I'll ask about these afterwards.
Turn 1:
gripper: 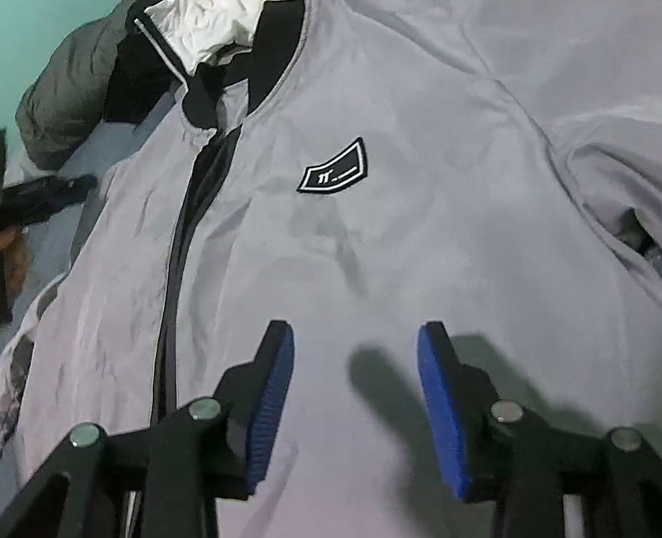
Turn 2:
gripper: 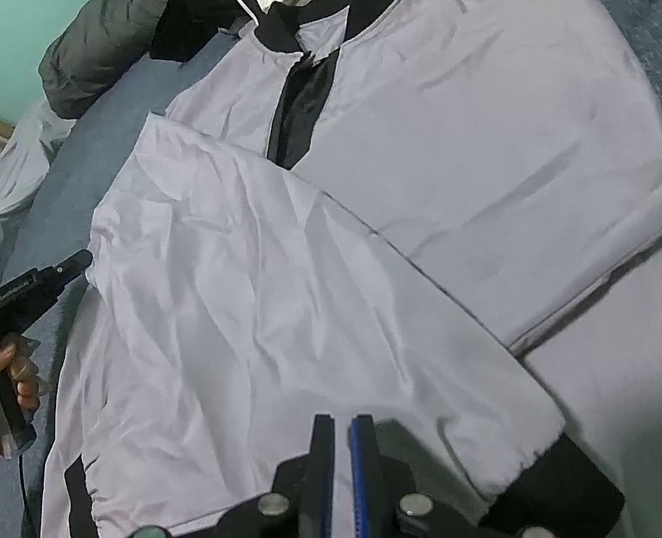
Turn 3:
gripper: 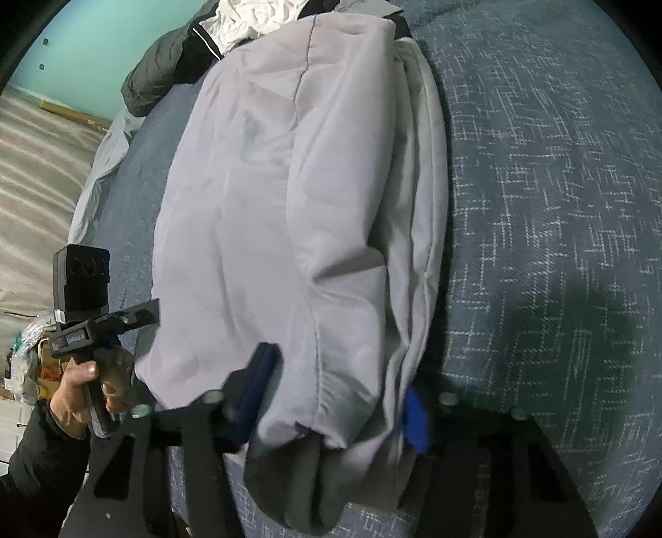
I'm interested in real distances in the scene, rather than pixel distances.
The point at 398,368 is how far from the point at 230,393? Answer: about 64 millimeters
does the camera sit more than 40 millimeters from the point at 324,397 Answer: yes
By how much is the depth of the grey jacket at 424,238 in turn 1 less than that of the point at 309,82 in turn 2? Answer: 155 millimeters
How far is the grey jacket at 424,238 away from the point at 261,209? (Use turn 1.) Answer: about 102 millimeters
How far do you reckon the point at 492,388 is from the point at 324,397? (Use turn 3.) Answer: about 69 millimeters
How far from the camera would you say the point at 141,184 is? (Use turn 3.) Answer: about 423 millimeters
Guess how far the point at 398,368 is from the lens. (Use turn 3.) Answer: about 91 millimeters
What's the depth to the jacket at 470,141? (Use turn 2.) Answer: about 185 millimeters
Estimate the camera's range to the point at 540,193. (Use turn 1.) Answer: about 124 millimeters
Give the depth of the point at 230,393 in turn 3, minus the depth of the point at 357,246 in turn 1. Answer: -89 millimeters
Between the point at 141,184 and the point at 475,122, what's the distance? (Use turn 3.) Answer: about 613 millimeters
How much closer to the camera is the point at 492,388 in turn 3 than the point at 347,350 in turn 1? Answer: 72 millimeters
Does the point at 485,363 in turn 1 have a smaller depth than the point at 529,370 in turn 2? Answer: yes
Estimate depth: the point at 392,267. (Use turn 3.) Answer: about 99 millimeters
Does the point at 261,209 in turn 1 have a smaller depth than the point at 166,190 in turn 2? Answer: yes
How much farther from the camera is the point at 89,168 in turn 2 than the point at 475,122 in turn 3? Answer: 547 millimeters
